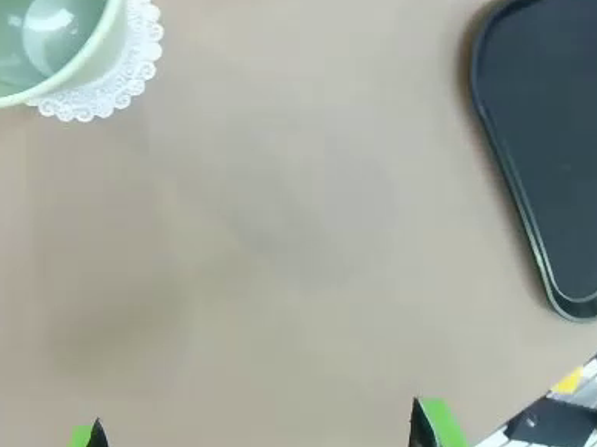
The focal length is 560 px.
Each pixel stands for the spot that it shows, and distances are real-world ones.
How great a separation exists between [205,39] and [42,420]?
274 millimetres

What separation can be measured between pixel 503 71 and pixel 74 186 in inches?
11.50

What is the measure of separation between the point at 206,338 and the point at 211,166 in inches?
4.40

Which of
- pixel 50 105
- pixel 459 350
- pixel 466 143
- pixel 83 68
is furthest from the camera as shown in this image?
pixel 459 350

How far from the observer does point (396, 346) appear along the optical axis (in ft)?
1.27

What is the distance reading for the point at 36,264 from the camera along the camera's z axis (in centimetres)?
31.8

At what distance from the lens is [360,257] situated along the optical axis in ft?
1.21

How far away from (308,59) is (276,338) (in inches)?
7.16

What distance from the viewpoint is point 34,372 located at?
1.087 feet

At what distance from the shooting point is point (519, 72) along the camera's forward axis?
36.4 cm

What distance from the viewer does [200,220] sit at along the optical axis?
0.34m

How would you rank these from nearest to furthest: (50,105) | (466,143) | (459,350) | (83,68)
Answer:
(83,68) < (50,105) < (466,143) < (459,350)

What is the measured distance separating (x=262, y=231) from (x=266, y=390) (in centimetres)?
11.3

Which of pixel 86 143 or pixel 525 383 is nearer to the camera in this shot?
pixel 86 143

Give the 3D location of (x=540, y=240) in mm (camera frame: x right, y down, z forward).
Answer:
(179, 12, 386)

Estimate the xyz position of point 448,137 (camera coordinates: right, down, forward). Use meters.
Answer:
(0.101, -0.058, 0.365)

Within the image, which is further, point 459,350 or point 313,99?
point 459,350

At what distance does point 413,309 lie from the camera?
0.39 m

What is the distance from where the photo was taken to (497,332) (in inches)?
16.10

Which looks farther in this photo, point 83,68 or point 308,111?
point 308,111

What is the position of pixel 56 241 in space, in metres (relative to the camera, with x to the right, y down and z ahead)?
(-0.148, 0.011, 0.319)

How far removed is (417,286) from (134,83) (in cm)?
23.0

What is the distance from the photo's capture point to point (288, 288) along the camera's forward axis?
36.0 centimetres
